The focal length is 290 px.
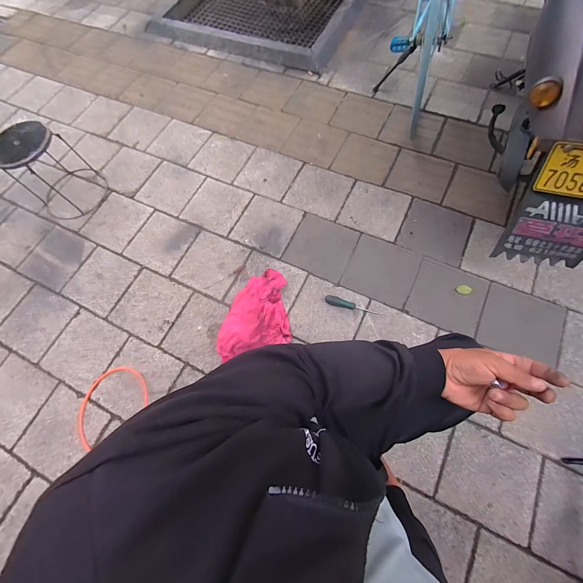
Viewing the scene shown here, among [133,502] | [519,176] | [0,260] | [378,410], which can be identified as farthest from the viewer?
[0,260]

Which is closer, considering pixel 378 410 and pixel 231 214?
pixel 378 410

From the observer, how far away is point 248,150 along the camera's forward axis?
1355 mm

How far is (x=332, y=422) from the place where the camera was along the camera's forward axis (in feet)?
1.269

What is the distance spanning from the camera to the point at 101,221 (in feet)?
4.093

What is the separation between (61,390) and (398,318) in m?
1.194

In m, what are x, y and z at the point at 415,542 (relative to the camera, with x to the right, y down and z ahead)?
(0.192, 0.389, 0.453)

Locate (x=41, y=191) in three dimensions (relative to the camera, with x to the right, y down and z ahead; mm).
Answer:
(-1096, -436, 1278)

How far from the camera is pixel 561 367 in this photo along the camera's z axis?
3.029 feet

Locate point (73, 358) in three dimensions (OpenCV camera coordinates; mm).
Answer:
(-769, 235, 1027)

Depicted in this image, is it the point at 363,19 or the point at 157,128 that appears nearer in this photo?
the point at 157,128

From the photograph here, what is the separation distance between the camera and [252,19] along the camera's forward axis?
5.801 ft

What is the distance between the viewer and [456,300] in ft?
3.355

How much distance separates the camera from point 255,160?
4.363ft

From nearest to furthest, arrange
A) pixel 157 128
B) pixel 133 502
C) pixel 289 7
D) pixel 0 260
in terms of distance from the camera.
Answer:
pixel 133 502 < pixel 0 260 < pixel 157 128 < pixel 289 7

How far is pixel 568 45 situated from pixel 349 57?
1.043 m

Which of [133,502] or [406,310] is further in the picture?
[406,310]

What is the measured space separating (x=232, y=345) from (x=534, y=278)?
1.064 metres

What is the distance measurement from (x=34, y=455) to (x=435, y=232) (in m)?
1.591

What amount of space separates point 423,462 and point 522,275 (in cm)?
71.3

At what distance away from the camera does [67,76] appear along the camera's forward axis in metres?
1.588

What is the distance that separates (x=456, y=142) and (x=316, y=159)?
63.4cm

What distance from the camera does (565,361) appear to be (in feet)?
3.028
